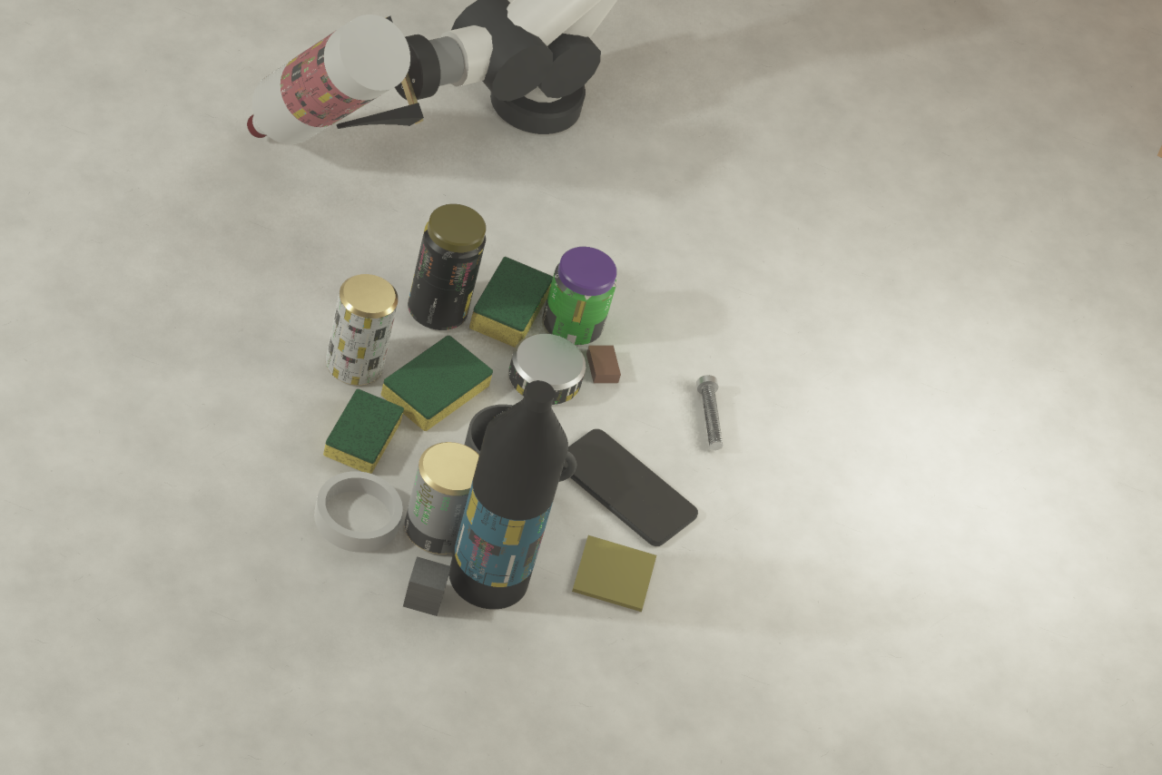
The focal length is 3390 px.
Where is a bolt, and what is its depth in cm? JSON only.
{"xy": [711, 409], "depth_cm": 388.0}
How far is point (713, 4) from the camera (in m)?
4.368
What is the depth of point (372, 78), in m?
3.764
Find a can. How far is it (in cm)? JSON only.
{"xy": [547, 365], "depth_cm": 385.5}
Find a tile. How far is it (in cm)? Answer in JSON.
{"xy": [615, 573], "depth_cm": 371.2}
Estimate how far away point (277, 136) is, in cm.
394.1
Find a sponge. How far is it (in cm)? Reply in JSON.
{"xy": [363, 431], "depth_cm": 375.0}
